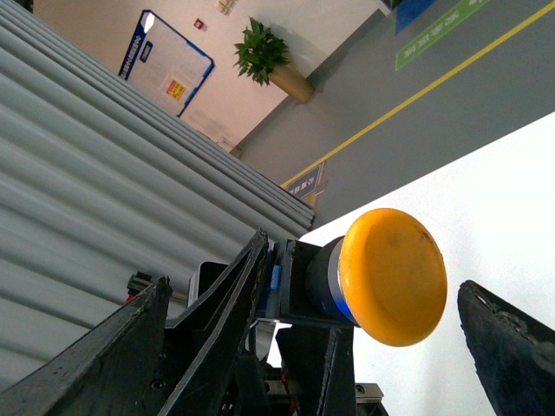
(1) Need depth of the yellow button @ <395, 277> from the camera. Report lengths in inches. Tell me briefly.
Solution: The estimated depth of the yellow button @ <395, 277> from the camera is 3.6 inches.
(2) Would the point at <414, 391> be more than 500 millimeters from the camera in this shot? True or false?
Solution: false
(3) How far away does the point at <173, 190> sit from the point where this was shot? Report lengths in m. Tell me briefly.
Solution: In this image, the depth of the point at <173, 190> is roughly 1.770 meters.
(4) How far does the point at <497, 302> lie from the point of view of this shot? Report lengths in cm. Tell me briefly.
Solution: The point at <497, 302> has a depth from the camera of 8.7 centimeters.
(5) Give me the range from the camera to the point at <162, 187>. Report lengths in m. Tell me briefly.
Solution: In this image, the depth of the point at <162, 187> is roughly 1.745 meters.
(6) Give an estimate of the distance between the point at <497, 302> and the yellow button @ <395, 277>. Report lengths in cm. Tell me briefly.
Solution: Between the point at <497, 302> and the yellow button @ <395, 277>, the distance is 2.6 centimeters.
